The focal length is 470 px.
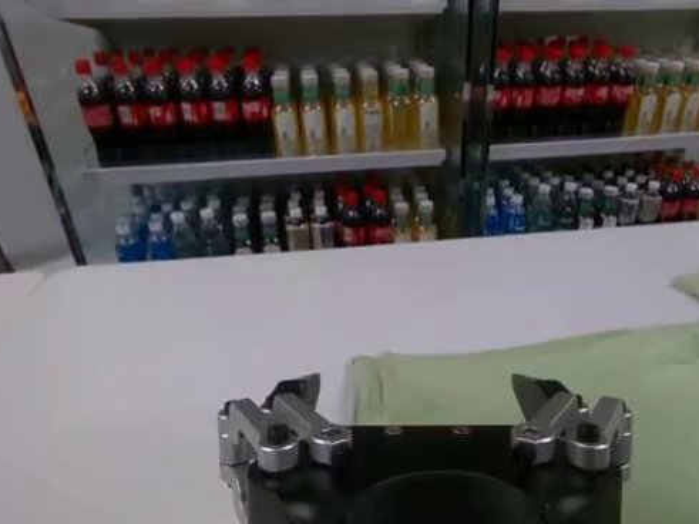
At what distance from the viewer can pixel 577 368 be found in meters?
0.345

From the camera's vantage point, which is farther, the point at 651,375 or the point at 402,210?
the point at 402,210

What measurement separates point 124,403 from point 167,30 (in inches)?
50.11

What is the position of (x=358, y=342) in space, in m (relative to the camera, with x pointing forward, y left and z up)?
(0.391, -0.008, -0.067)

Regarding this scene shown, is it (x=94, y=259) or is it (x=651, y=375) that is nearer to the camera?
(x=651, y=375)

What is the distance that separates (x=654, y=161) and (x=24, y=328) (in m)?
1.656

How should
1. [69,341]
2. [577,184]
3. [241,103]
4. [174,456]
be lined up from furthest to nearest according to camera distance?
[577,184], [241,103], [69,341], [174,456]

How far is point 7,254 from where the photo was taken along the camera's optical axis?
6.217 feet

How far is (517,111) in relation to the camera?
120.9 cm

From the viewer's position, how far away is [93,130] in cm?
114.4

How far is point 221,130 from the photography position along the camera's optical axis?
116.8cm

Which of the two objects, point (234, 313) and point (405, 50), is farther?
point (405, 50)

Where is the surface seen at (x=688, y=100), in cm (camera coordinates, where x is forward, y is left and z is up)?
(122.3, -93.9, 44.8)

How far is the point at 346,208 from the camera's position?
126.9 cm

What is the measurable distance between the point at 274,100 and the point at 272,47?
312 mm

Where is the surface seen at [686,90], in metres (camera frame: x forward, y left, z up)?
(1.212, -0.925, 0.471)

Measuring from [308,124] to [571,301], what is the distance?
0.890 metres

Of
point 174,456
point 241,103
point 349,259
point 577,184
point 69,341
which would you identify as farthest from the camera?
point 577,184

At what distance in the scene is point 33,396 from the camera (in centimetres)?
35.5

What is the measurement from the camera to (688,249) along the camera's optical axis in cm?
50.4

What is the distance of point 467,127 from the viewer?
110.9cm

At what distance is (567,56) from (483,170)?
1.302 ft

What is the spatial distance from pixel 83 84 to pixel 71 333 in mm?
897
